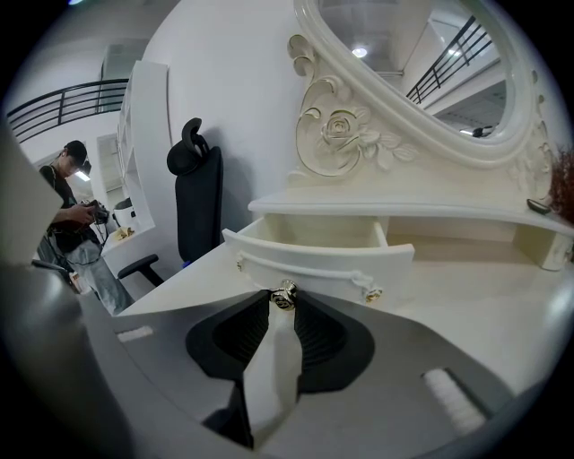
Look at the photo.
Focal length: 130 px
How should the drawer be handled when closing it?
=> Push it gently and evenly on its front so it slides straight in without jamming.
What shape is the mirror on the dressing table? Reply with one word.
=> Oval
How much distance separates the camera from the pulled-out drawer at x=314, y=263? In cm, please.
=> 10.1 centimeters
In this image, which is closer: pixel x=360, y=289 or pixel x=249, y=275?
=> pixel x=360, y=289
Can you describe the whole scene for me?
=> A gripper is in front of an ornate cream-white dressing table fitted with a mirror and carved flowers. A black chair stands near the white wall, and a person in a dark cap is off to the left holding a device. Black railings run along an upper level in the background.
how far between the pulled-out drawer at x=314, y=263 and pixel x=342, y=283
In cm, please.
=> 2.9 centimeters
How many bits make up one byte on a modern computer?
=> Eight bits
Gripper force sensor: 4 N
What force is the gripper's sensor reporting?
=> The gripper's force sensor reports 4 N.
